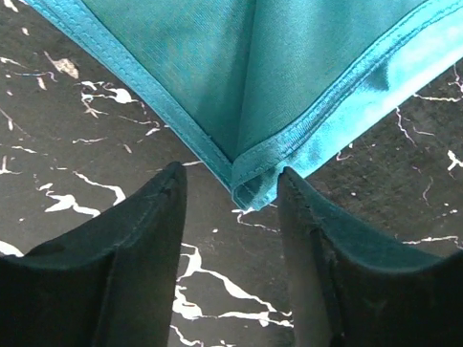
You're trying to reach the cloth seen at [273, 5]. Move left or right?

Right

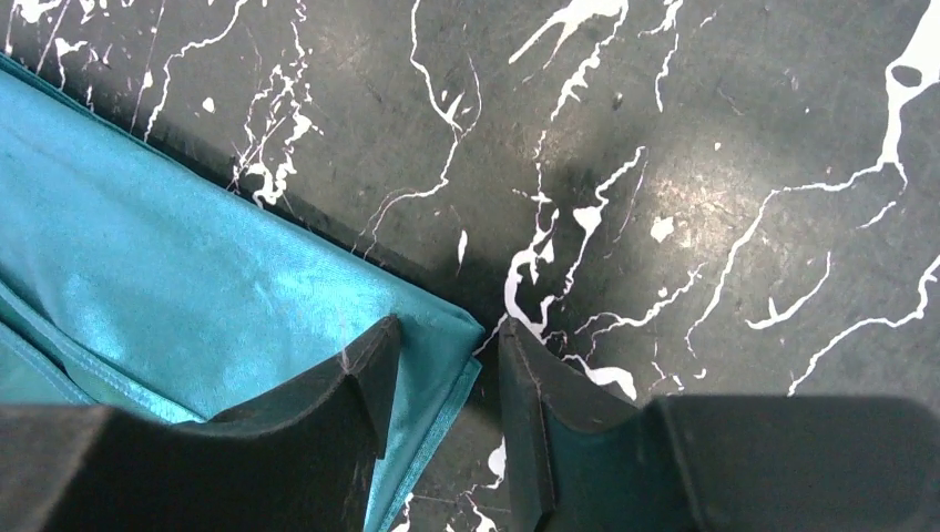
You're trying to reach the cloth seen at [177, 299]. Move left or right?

Left

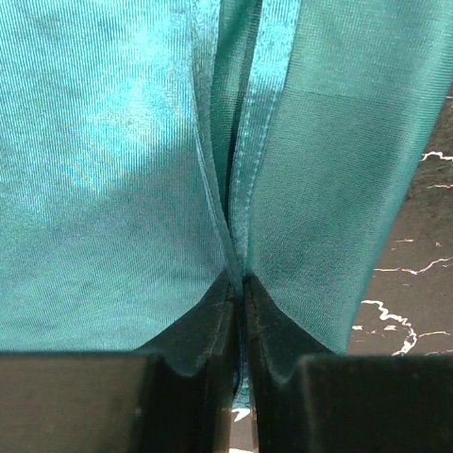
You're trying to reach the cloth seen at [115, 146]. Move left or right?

Left

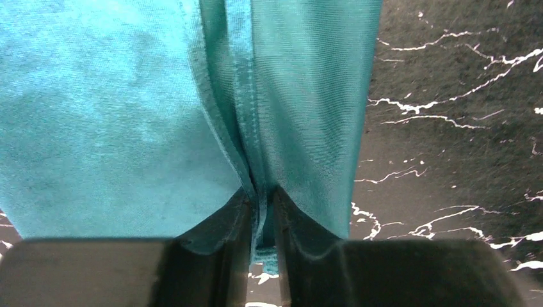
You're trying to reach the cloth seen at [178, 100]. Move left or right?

Left

